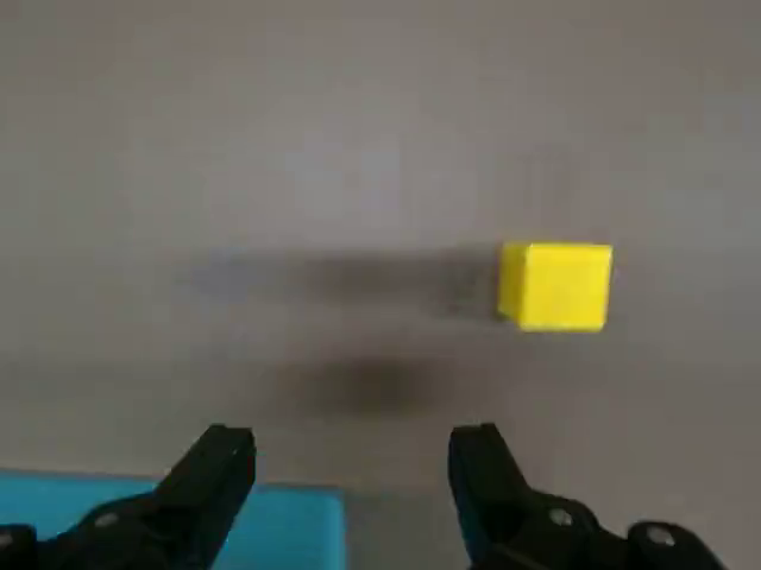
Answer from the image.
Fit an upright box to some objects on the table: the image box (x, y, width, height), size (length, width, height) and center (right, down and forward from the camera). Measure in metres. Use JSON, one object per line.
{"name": "yellow cube", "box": [498, 243, 114, 88], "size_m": [0.054, 0.050, 0.048], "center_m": [0.105, -0.001, 0.287]}

